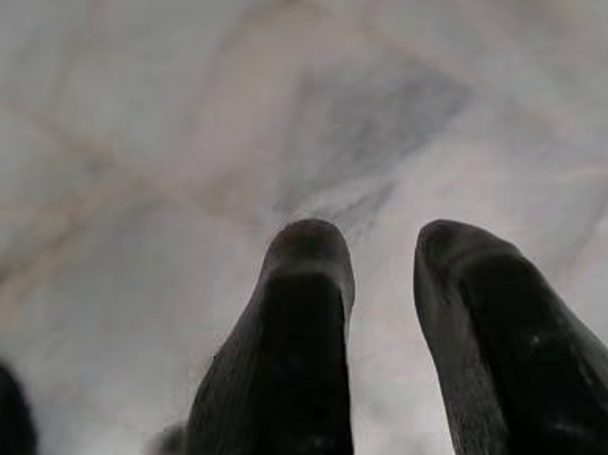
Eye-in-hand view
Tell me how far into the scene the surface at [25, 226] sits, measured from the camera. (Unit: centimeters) Its depth is about 67.0 cm.
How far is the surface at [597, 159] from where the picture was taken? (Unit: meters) Maybe 0.671 m.
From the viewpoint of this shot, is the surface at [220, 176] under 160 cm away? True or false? True.
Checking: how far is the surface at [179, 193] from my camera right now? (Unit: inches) 26.6 in or so.
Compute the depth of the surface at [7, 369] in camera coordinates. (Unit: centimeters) I'd say 66.2 cm.
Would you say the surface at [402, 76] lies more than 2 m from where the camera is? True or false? False.
